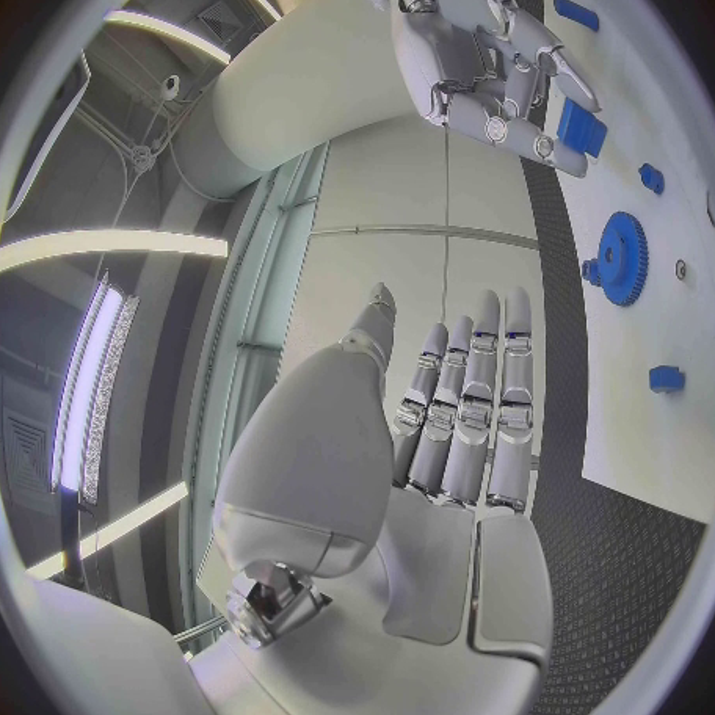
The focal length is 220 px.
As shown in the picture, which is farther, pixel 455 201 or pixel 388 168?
pixel 388 168

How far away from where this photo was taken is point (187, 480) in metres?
1.39

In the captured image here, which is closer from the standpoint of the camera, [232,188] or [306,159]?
[232,188]

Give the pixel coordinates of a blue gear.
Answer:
(620, 256)

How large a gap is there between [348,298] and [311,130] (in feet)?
3.47

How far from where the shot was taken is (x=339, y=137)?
136.9 centimetres

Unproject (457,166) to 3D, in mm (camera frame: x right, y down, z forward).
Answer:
(569, -892, 974)

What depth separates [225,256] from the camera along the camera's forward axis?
1.43 metres

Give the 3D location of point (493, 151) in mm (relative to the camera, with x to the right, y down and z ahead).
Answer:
(797, -994, 891)

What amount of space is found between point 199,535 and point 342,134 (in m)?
3.02

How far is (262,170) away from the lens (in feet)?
4.76

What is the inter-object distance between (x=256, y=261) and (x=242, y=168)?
70.5 centimetres

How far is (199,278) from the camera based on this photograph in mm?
1630

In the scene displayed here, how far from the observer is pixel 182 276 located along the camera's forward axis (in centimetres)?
154.7

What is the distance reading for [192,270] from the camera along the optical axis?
1592 mm

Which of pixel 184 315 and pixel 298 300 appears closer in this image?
pixel 298 300

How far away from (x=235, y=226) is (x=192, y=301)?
2.228 ft

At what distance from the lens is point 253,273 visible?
1.85 m
